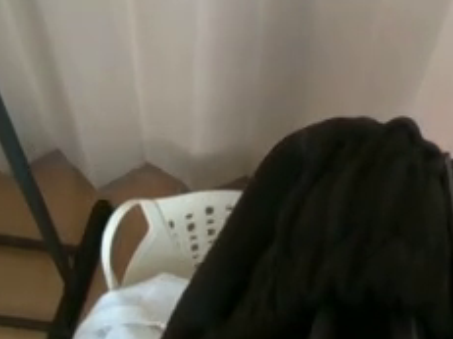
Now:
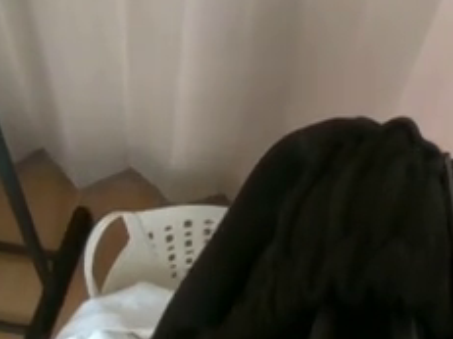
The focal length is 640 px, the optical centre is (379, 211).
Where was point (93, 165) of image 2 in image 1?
[109, 164]
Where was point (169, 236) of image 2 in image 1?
[191, 224]
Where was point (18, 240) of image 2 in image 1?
[37, 236]
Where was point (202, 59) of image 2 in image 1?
[217, 36]
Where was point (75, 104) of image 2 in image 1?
[88, 92]
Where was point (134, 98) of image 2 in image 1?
[149, 84]
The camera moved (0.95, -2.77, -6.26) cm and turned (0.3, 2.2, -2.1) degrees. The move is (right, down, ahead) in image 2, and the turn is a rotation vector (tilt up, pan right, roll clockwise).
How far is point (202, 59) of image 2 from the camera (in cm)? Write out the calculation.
Same point in image 1: (217, 36)
Lens distortion: small
Corrected for the turn = (217, 36) rotated by (-0.3, -2.2, 2.1) degrees = (197, 31)
Parallax in y = 31 - 59 = -28 px
Pixels from centre = 31 - 211 = -180 px
Depth = (focal length * move down - pixels from centre * move ahead) / parallax = (640 * (-2.77) - (-180) * (-6.26)) / (-28) = (-1772.8 - 1126.8) / (-28) = -2899.6 / (-28) = 103.6 cm
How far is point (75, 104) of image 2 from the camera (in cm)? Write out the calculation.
Same point in image 1: (88, 92)
Lens distortion: small
Corrected for the turn = (88, 92) rotated by (-0.3, -2.2, 2.1) degrees = (63, 82)
Parallax in y = 82 - 104 = -22 px
Pixels from centre = 82 - 211 = -129 px
Depth = (focal length * move down - pixels from centre * move ahead) / parallax = (640 * (-2.77) - (-129) * (-6.26)) / (-22) = (-1772.8 - 807.54) / (-22) = -2580.34 / (-22) = 117.3 cm
